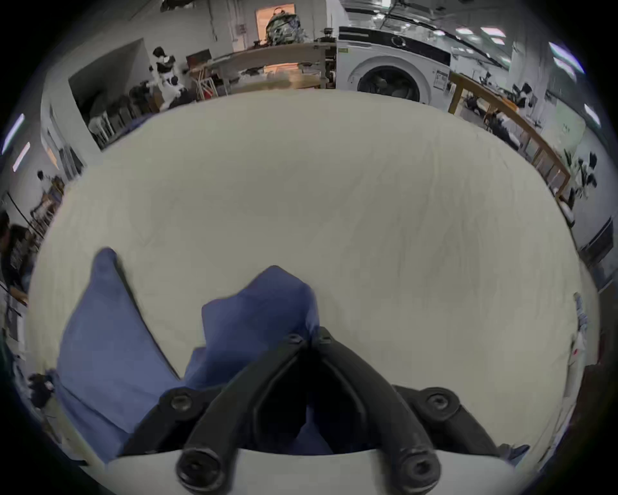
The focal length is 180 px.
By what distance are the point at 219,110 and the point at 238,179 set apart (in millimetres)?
298

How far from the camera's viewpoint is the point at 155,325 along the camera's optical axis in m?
0.102

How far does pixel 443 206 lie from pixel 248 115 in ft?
1.155

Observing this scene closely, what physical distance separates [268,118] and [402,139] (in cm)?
23.2

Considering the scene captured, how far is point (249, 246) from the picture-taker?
0.460ft

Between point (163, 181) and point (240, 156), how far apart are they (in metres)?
0.112

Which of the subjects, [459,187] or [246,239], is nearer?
[246,239]

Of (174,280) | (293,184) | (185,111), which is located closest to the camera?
(174,280)

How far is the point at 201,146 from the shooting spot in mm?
221

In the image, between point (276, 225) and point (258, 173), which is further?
point (258, 173)

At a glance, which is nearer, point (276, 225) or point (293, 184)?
point (276, 225)

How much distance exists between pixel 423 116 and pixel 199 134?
552 millimetres

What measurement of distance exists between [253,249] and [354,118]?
11.86 inches

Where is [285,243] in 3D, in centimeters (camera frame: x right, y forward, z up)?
(-1.9, 14.3, 0.3)

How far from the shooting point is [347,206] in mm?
164

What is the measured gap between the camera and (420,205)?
171 mm

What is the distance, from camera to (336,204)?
164 mm

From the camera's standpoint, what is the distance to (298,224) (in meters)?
0.152

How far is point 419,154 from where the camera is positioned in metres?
0.227

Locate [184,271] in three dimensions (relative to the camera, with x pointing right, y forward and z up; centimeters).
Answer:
(-10.2, 12.7, -2.0)

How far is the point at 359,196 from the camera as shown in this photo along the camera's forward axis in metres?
0.171

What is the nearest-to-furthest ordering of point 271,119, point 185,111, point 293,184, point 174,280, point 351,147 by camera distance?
point 174,280 → point 293,184 → point 351,147 → point 271,119 → point 185,111

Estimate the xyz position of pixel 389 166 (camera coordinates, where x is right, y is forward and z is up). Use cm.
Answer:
(10.0, 20.1, 10.1)
